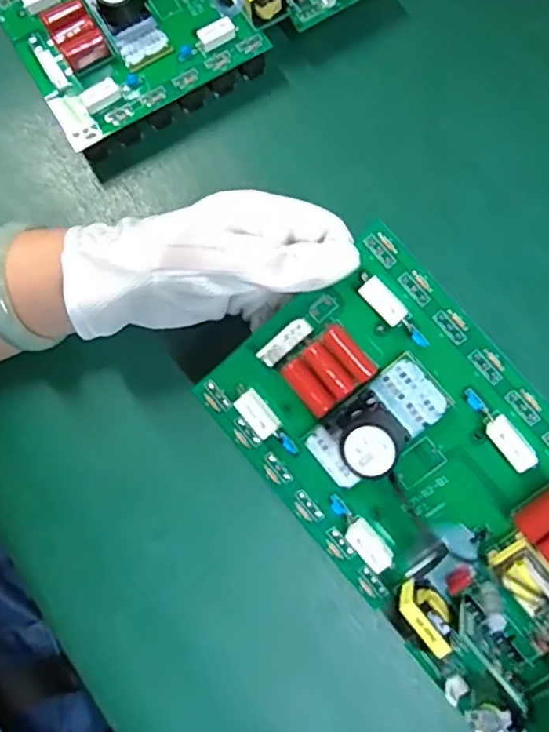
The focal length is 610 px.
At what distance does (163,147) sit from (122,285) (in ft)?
0.486

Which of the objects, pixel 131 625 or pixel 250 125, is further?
pixel 250 125

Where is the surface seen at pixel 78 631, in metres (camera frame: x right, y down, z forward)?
(-0.102, 0.134, 0.345)

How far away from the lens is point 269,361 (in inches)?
11.64

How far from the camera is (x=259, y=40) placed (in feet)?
1.170

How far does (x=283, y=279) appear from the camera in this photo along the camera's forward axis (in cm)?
27.1

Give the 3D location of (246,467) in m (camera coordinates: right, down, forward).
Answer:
(-0.015, 0.054, 0.354)

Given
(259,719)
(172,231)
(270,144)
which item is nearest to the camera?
(172,231)

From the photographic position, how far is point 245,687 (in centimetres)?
34.4

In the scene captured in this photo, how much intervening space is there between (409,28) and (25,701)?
478 mm

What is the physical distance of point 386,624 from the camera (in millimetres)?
346

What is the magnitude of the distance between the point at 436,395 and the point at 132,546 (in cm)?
18.6

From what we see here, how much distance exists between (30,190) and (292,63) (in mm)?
189

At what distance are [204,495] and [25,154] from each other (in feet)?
0.785

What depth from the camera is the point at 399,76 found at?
1.268 feet

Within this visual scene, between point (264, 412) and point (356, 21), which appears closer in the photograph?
point (264, 412)

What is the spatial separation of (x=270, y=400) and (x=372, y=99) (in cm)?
22.0

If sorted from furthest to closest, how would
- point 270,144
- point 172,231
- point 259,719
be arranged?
point 270,144
point 259,719
point 172,231

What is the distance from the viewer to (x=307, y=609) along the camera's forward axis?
35.0 centimetres

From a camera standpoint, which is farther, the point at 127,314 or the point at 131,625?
the point at 131,625

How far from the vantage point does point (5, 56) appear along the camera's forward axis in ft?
1.249

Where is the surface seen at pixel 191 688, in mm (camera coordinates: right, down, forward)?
(-42, 161, 343)

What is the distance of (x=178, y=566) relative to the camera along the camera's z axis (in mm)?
350
